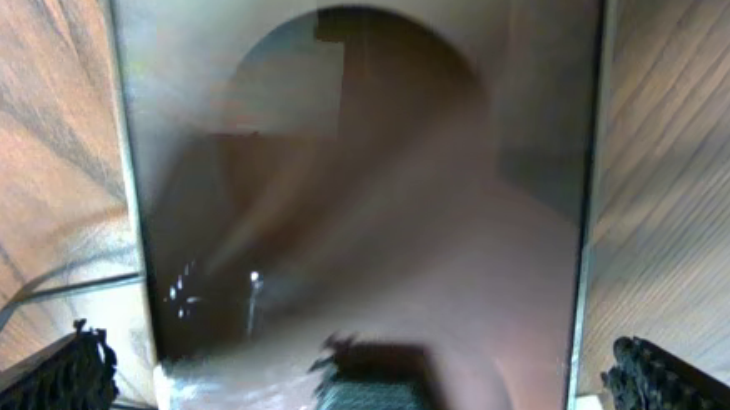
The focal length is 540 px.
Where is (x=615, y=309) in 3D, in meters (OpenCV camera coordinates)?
(0.183, 0.076, 0.394)

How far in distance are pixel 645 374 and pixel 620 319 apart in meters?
0.365

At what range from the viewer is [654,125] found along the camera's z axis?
226 millimetres

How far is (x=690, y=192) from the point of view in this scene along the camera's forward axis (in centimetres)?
27.4

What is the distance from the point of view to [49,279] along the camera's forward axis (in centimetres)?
26.7

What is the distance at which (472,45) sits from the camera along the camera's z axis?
0.077 metres

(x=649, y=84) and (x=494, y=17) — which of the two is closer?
(x=494, y=17)

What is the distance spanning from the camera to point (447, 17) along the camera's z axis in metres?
0.076

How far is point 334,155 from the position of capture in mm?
84

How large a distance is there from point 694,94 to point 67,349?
230 millimetres

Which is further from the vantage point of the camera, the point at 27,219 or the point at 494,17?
the point at 27,219

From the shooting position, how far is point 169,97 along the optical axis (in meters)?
0.079

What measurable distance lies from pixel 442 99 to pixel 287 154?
25mm

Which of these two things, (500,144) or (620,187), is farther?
(620,187)

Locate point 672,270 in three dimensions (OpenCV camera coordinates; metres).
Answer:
(0.201, 0.043, 0.351)

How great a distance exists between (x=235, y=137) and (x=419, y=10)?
0.108 ft

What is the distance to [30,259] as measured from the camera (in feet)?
0.826
